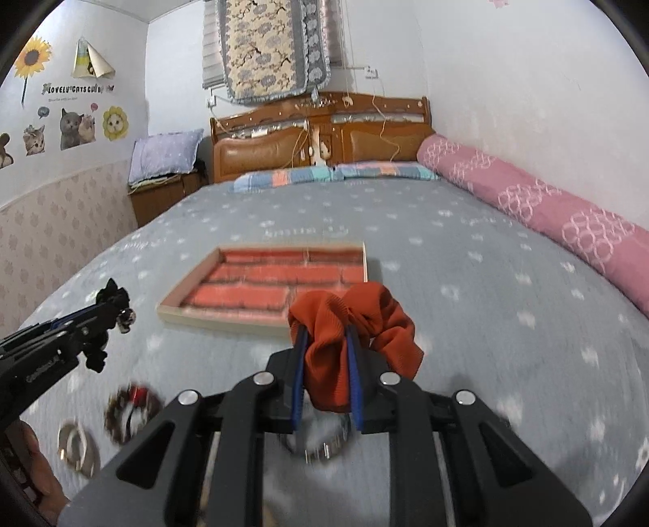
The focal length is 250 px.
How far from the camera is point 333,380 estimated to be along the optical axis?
97 mm

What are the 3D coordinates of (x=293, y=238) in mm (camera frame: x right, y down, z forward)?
(-83, -73, 644)

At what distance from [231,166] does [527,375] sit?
6.611 feet

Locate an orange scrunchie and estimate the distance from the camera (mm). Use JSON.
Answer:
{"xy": [327, 351], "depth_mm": 101}

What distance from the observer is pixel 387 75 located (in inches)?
61.15

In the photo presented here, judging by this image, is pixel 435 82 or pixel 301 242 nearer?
pixel 301 242

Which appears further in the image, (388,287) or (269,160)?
(269,160)

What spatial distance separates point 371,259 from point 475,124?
1.326 meters

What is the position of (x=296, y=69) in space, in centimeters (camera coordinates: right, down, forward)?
(-22.2, -152.2, 147.9)

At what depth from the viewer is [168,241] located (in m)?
0.714

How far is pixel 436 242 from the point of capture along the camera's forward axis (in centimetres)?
56.5

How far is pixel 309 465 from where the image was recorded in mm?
171

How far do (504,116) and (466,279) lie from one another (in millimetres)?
1118

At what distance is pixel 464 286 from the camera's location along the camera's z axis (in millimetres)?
391

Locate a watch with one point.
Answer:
[76, 448]

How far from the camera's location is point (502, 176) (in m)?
0.845

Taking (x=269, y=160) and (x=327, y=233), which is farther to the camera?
(x=269, y=160)

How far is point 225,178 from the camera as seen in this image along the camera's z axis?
5.753ft

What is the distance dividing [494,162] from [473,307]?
1061mm
